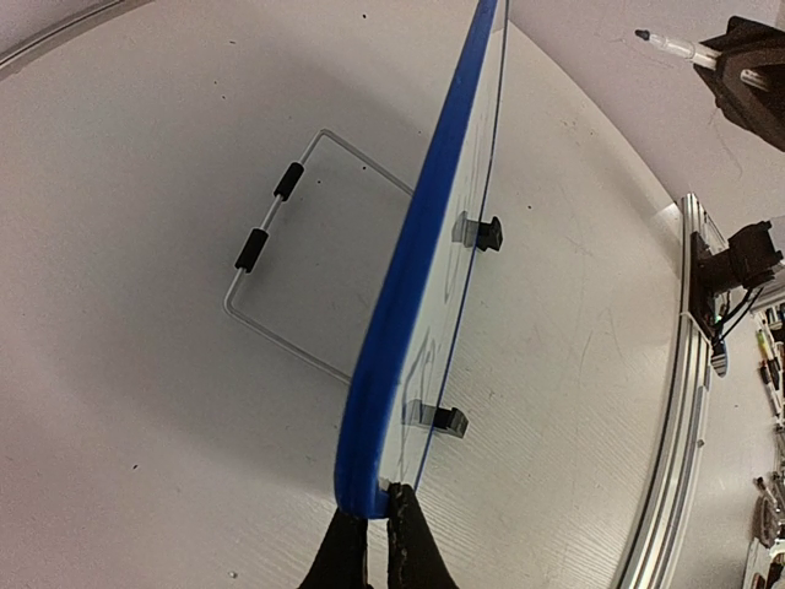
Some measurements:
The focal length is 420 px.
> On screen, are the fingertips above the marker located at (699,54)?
No
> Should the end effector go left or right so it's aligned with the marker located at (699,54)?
Right
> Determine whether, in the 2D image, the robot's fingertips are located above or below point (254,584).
Above
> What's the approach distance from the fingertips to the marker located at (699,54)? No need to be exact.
103mm
